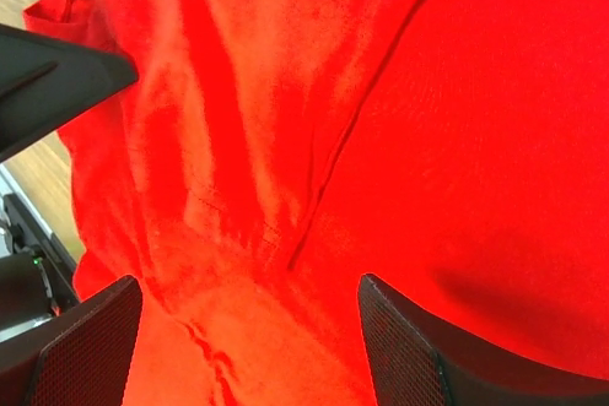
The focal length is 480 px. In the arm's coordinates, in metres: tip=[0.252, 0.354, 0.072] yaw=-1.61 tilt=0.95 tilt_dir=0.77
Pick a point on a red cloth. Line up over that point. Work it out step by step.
Red cloth: at (461, 171)
Going straight down, the gripper lands at: (351, 245)
Error right in the picture ≈ 0.040 m
Error up in the picture ≈ 0.034 m
Picture right, in the arm's axes = (cos(yaw), sin(yaw)) = (cos(-1.61), sin(-1.61)) = (-0.039, -0.999)
Picture up, in the arm's axes = (-sin(yaw), cos(yaw)) = (0.999, -0.039)
Move = error right × picture right + error up × picture up = 0.040 × (-0.039, -0.999) + 0.034 × (0.999, -0.039) = (0.032, -0.041) m
New position = tip + move = (0.252, 0.354) + (0.032, -0.041) = (0.284, 0.313) m
Length of the move = √(0.032² + (-0.041)²) = 0.052 m
Lined up to begin with (within 0.02 m)? 0.052 ≥ 0.02, so no
